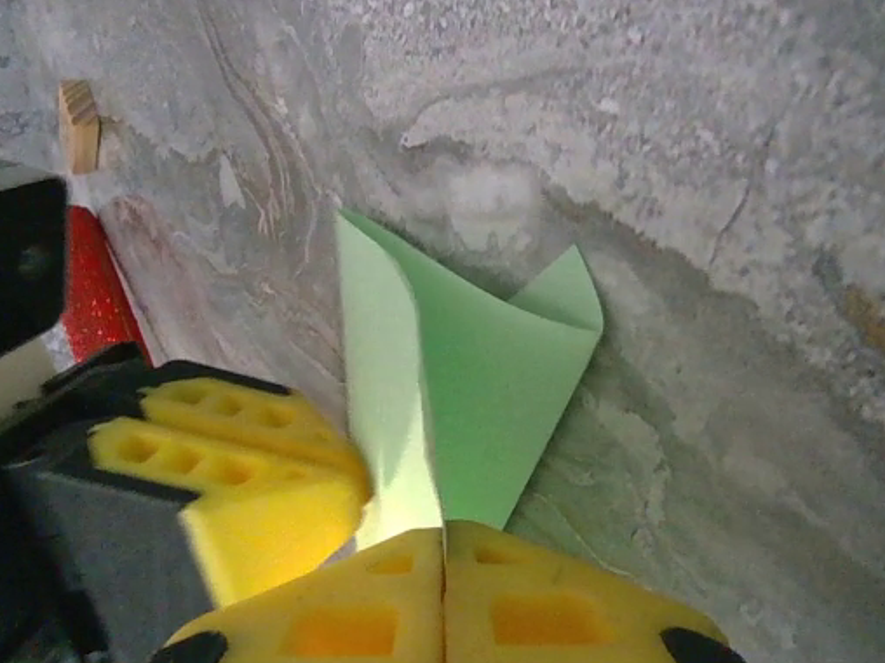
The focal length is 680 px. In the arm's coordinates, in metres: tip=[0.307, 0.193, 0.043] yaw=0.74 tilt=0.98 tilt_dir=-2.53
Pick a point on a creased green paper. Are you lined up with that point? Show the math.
Creased green paper: pixel (514, 387)
Spot straight below the gripper: (598, 482)
Error right in the picture: about -0.015 m
Error up in the picture: about 0.011 m
Picture right, in the arm's axes = (cos(yaw), sin(yaw)) = (cos(0.74), sin(0.74)) = (0.738, 0.674)
Picture up, in the arm's axes = (-sin(yaw), cos(yaw)) = (-0.674, 0.738)
Move = error right * picture right + error up * picture up = -0.015 * (0.738, 0.674) + 0.011 * (-0.674, 0.738) = (-0.018, -0.002) m
Target = tip + move = (0.307, 0.193) + (-0.018, -0.002) = (0.289, 0.191) m
Distance to move = sqrt((-0.018)^2 + (-0.002)^2) = 0.018 m
Lined up (within 0.02 m)? 0.018 < 0.02, so yes
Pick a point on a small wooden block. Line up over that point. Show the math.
Small wooden block: pixel (81, 124)
Spot straight below the gripper: (598, 482)
Error right in the picture: about -0.368 m
Error up in the picture: about 0.036 m
Picture right, in the arm's axes = (cos(yaw), sin(yaw)) = (cos(0.74), sin(0.74)) = (0.738, 0.674)
Picture up, in the arm's axes = (-sin(yaw), cos(yaw)) = (-0.674, 0.738)
Move = error right * picture right + error up * picture up = -0.368 * (0.738, 0.674) + 0.036 * (-0.674, 0.738) = (-0.296, -0.221) m
Target = tip + move = (0.307, 0.193) + (-0.296, -0.221) = (0.011, -0.028) m
Distance to move = sqrt((-0.296)^2 + (-0.221)^2) = 0.369 m
Lined up before the move (within 0.02 m)? 0.369 >= 0.02, so no
